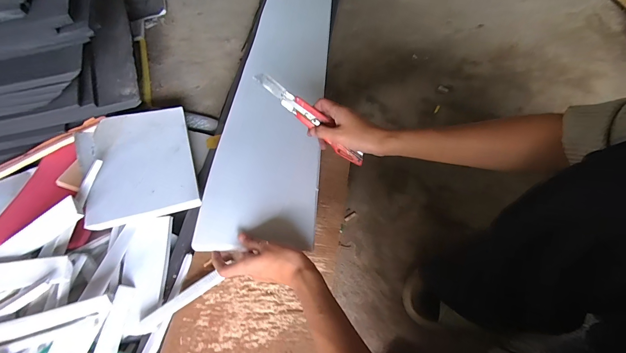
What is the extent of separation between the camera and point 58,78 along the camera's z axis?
0.481 m

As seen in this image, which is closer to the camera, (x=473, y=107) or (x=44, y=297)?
(x=44, y=297)

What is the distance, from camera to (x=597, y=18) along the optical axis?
88.2 centimetres

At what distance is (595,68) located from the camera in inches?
30.91

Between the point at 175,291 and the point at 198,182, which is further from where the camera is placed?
the point at 198,182

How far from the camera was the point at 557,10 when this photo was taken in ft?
2.917

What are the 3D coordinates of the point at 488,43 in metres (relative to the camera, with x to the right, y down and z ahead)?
(0.474, -0.359, 0.833)

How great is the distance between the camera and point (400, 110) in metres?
0.697

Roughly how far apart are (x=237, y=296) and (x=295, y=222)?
0.150 m

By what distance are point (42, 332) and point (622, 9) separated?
1505mm

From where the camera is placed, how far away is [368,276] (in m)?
0.554

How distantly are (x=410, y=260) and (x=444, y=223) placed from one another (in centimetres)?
9.9

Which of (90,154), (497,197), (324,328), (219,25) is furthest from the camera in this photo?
(219,25)

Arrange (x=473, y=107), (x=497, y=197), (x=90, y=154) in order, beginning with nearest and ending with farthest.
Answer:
(x=90, y=154)
(x=497, y=197)
(x=473, y=107)

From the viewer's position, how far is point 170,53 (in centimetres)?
77.1

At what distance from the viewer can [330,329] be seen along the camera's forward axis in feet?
0.994

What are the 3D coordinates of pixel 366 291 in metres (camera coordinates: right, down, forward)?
(0.094, 0.202, 0.542)

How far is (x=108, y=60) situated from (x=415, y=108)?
64.3cm

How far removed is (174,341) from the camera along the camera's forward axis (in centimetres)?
44.0

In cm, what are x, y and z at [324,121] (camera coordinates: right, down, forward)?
(1.6, -8.0, 45.0)

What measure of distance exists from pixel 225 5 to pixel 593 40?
3.351 feet

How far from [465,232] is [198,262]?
1.555ft

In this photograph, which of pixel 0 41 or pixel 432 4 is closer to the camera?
pixel 0 41
